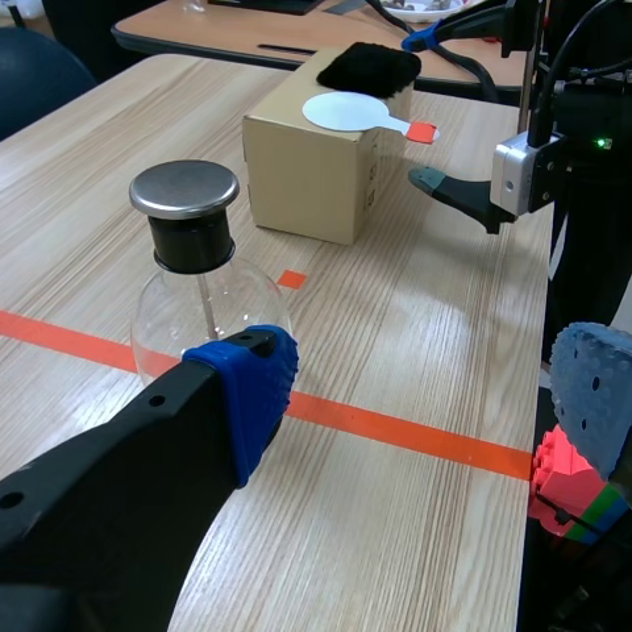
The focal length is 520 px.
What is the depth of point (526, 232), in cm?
49.0
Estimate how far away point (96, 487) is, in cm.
7.2
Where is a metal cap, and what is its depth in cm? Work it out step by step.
Position in the image: (182, 190)
Edge pixels: (129, 190), (238, 190)
Apparent span = 238 - 129 = 109 px
Physical span ~ 4.8 cm
Distance = focal length * physical span / apparent span = 520 * 4.8 / 109 = 22.9 cm
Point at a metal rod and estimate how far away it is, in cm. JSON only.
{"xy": [202, 282], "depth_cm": 26.2}
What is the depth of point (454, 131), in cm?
62.5
